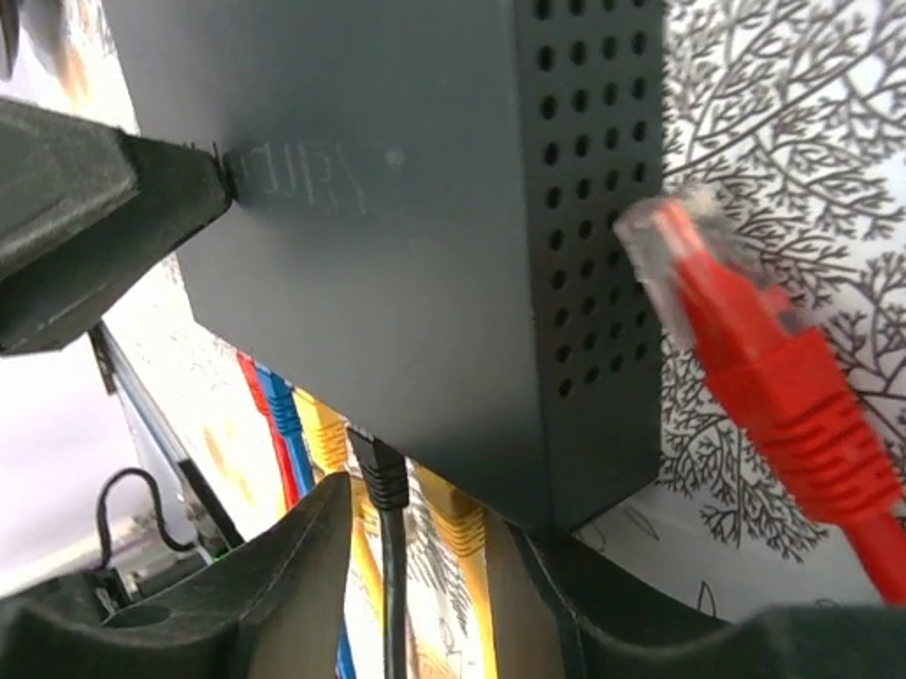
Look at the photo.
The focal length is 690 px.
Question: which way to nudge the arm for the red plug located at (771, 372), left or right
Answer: right

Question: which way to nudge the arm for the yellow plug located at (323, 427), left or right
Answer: left

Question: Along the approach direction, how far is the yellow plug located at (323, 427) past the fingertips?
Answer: 0.03m

